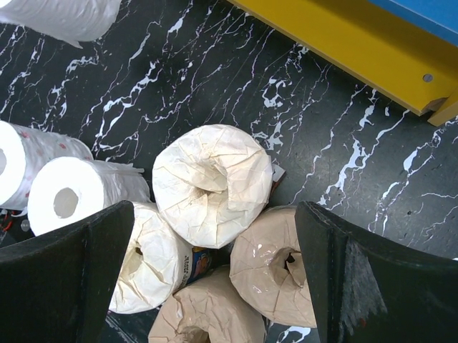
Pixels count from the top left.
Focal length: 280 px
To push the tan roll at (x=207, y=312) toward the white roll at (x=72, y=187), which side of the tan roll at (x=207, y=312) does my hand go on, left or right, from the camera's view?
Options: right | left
right
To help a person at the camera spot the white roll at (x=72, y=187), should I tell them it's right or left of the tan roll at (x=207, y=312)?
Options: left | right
left
